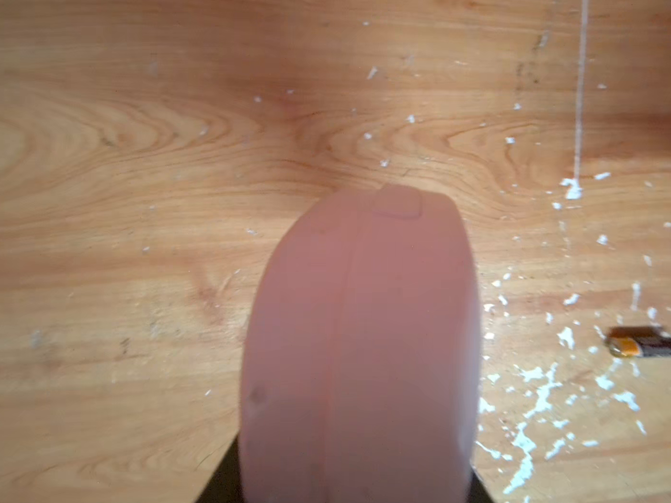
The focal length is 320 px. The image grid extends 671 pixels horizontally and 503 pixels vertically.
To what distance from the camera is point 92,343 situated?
20.9cm

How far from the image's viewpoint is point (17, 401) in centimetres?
21.8

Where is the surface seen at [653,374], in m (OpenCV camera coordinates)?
(0.260, 0.094, 0.261)

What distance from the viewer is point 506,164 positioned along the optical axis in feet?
0.637

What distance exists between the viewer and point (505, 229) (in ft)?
0.682

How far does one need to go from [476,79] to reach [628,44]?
96mm

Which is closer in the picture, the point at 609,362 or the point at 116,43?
the point at 116,43

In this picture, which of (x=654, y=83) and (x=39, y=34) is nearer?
(x=39, y=34)

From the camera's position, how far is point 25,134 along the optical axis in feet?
0.551

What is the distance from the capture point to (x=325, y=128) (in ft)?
0.586

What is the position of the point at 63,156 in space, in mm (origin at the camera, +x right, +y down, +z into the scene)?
(-144, -48, 173)

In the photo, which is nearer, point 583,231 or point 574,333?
point 583,231

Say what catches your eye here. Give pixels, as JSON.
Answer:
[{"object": "alarm", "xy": [359, 349]}]

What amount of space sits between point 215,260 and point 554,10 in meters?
0.237

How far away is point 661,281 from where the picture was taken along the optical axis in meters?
0.233

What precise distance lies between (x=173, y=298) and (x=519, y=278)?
0.227m

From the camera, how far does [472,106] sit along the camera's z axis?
0.595ft

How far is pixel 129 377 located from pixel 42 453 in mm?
82
